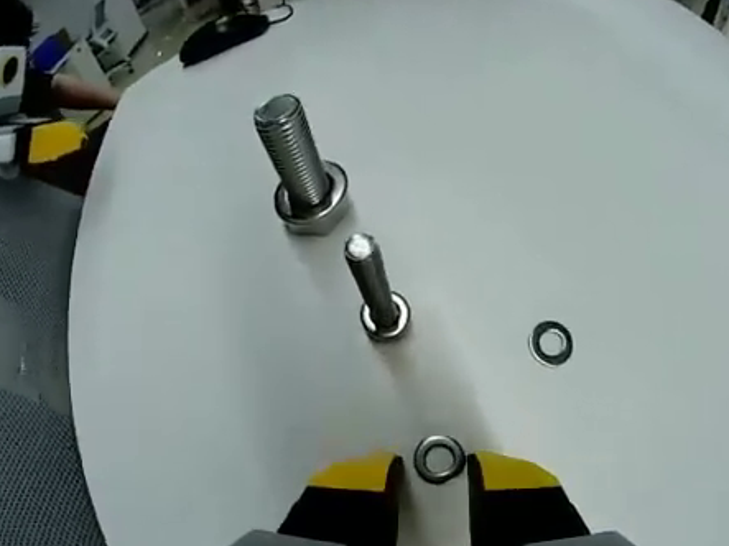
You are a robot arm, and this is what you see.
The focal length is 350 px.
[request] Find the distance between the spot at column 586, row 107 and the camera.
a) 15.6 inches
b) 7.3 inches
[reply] b
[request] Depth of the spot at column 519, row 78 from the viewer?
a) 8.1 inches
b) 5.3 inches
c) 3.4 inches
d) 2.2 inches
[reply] a
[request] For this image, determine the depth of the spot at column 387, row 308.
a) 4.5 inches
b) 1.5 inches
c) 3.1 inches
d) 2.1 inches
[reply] a
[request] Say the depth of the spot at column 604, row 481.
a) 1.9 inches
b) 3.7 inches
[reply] b
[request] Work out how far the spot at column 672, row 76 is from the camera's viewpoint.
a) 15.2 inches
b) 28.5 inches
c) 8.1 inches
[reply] c
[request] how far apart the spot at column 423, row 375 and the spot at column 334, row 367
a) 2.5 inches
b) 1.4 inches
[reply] b
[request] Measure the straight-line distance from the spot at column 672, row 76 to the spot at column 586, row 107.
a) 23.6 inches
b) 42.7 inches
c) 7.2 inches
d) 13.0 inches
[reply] c
